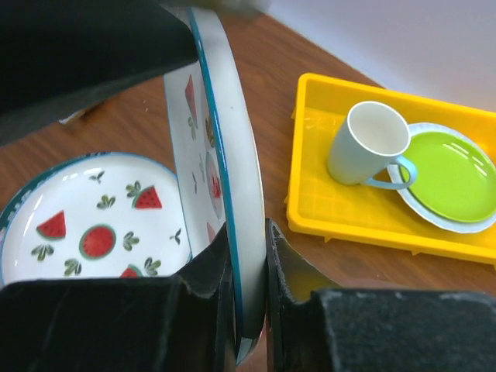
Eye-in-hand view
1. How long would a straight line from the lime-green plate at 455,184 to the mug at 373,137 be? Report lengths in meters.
0.151
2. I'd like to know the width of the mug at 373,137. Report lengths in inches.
3.5
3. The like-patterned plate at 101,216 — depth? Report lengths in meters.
0.352
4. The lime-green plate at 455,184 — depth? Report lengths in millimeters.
440
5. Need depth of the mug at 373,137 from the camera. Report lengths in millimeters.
406
